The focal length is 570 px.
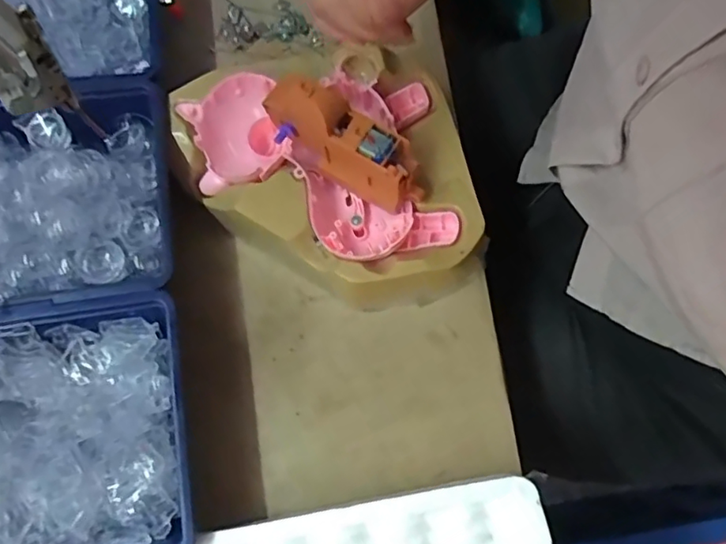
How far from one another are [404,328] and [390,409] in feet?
0.173

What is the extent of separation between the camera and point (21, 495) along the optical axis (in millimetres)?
295

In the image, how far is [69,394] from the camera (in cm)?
32.8

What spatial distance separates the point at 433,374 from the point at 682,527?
0.398m

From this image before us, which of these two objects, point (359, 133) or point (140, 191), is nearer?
point (359, 133)

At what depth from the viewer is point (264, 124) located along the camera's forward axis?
1.253ft

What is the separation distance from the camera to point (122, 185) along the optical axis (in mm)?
357

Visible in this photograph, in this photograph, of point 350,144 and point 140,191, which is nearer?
point 350,144

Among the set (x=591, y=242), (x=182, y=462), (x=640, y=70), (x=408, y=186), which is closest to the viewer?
(x=640, y=70)

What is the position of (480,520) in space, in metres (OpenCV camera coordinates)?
(0.065, 0.138, 0.316)

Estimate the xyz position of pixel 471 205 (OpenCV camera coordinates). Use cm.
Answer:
(6.7, -4.1, 34.9)

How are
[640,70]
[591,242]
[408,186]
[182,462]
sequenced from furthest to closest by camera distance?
[591,242] > [408,186] > [182,462] > [640,70]

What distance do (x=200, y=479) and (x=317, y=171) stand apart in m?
0.201

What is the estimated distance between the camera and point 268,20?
450mm

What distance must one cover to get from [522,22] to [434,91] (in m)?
0.556

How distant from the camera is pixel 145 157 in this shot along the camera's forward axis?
1.221 feet

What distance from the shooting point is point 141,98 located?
1.230 ft

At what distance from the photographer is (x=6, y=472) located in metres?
0.299

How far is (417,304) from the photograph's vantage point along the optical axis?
0.377m

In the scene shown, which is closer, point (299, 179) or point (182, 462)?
point (182, 462)

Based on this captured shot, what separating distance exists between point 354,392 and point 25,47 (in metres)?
0.247

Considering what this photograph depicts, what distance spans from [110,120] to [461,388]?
0.287 m

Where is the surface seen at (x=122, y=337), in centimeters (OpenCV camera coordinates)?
(-13.6, 3.7, 32.9)
